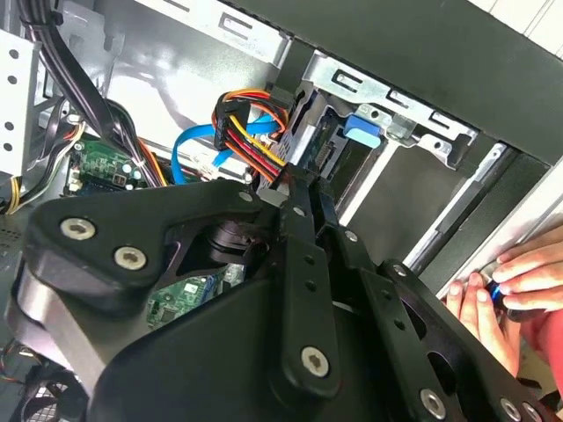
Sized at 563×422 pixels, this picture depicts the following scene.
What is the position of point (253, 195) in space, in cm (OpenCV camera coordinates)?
(-0.9, -0.4, 12.2)

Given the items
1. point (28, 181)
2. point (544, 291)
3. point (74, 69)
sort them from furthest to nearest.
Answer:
point (544, 291), point (28, 181), point (74, 69)

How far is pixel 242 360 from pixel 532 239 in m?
0.464

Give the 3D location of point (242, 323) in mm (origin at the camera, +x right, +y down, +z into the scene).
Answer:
(-8, 25, 75)

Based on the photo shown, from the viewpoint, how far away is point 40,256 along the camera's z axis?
2.57 inches

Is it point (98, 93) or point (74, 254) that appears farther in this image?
point (98, 93)

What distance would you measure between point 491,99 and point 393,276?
0.279 feet

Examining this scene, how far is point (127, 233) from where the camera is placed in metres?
0.077

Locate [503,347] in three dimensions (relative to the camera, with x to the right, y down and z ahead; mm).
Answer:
(274, 171, 423)

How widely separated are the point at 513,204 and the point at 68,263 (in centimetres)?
18.4

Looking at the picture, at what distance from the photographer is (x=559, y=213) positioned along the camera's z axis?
394 millimetres

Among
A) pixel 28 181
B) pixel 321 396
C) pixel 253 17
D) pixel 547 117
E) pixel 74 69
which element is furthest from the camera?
pixel 28 181

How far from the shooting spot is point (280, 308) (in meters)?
0.076

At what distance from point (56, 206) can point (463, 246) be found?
7.00 inches

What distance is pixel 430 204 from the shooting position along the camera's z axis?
21.0cm

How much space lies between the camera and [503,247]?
1.362 feet

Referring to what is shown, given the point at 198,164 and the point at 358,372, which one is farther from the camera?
the point at 198,164

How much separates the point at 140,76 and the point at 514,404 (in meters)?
0.314

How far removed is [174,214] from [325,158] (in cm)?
10.0

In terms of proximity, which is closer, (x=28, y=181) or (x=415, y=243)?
(x=415, y=243)

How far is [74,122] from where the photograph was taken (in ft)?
0.850

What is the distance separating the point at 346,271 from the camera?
0.110 metres

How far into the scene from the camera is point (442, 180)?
20.8cm
